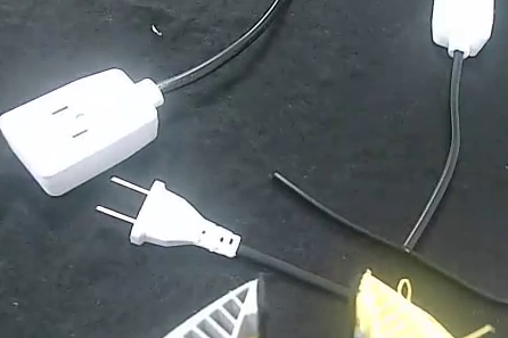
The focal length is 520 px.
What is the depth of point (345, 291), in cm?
21.1
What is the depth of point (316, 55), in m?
0.266
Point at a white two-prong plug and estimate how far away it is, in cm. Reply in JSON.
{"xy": [165, 221], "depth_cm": 19.5}
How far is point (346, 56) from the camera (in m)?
0.271
